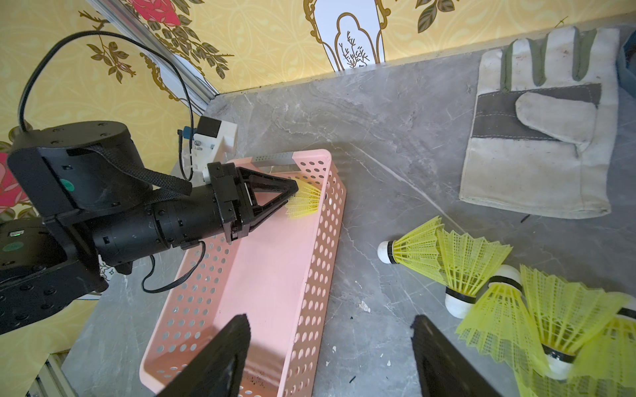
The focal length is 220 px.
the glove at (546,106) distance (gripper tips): 36.7 cm.
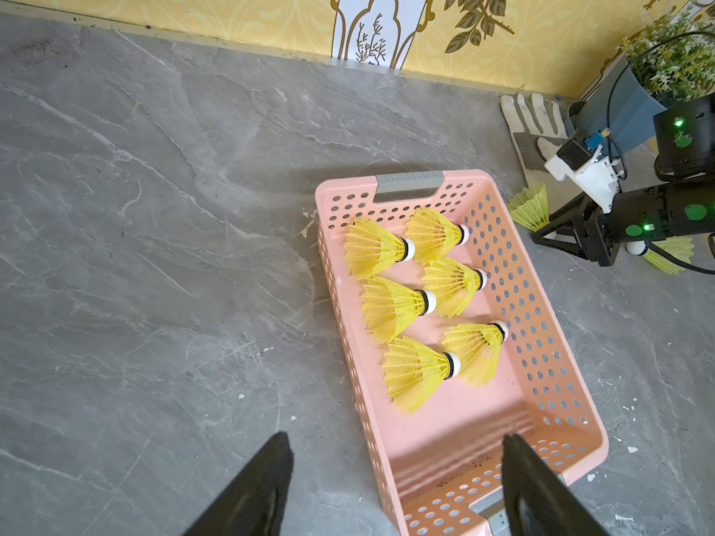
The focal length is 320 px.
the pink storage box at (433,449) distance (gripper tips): 25.6 cm.
